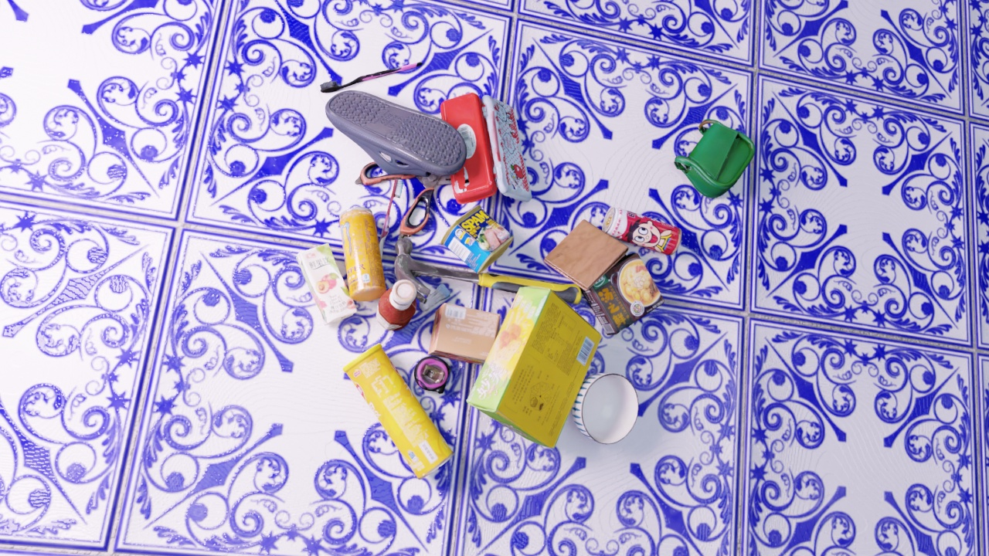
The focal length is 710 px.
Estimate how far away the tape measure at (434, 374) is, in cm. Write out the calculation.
Edges: (432, 355), (432, 391)
True span across the view ≈ 5.8 cm
Span in the image = 391 - 355 = 36 px
Distance from the camera = focal length × true span / span in the image = 710 × 5.8 / 36 = 114.4 cm
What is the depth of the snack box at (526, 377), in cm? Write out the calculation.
Edges: (566, 303), (508, 427)
True span across the view ≈ 21.6 cm
Span in the image = √((566 - 508)² + (427 - 303)²) = 137 px
Distance from the camera = focal length × true span / span in the image = 710 × 21.6 / 137 = 111.9 cm
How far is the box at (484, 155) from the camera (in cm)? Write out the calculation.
Edges: (469, 93), (486, 198)
True span across the view ≈ 18.3 cm
Span in the image = √((486 - 469)² + (198 - 93)²) = 106 px
Distance from the camera = focal length × true span / span in the image = 710 × 18.3 / 106 = 122.6 cm
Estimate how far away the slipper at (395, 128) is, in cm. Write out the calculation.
Edges: (325, 109), (466, 158)
True span across the view ≈ 25.0 cm
Span in the image = √((466 - 325)² + (158 - 109)²) = 149 px
Distance from the camera = focal length × true span / span in the image = 710 × 25.0 / 149 = 119.1 cm
